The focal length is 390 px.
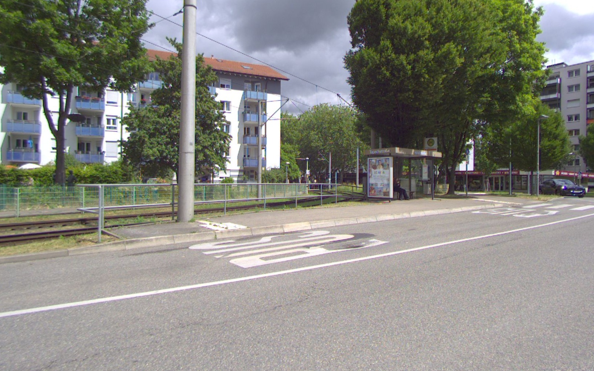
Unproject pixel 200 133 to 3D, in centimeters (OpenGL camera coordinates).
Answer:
(-641, 327, -2503)

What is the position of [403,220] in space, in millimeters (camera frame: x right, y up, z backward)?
(3210, -1018, -11944)

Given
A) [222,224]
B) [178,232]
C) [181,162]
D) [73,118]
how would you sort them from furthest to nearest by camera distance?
[73,118] → [181,162] → [222,224] → [178,232]

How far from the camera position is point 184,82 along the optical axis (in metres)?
9.69

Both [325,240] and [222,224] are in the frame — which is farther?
[222,224]

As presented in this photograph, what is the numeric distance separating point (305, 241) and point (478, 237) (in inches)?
162

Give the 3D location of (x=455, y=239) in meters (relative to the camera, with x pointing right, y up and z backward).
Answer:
(3.48, -1.14, -8.77)

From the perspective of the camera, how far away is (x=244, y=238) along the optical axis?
8252mm

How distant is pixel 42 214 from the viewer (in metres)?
14.6

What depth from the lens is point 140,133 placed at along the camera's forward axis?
23.6 metres

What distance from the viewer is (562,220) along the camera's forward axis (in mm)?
12700

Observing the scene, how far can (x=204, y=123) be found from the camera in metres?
26.8

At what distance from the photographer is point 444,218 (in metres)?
12.5

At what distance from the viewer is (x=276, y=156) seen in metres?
50.4

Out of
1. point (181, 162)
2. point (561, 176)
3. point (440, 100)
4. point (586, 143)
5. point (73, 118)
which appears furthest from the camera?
point (561, 176)

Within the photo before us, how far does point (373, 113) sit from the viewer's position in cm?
2132

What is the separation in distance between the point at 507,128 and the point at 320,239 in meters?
27.5

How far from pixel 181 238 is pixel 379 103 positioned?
544 inches

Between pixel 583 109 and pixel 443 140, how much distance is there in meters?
58.3

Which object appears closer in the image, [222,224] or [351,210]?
[222,224]

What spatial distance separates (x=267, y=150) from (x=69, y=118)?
2271 centimetres

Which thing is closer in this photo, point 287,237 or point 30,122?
point 287,237

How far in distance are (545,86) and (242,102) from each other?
2657 inches
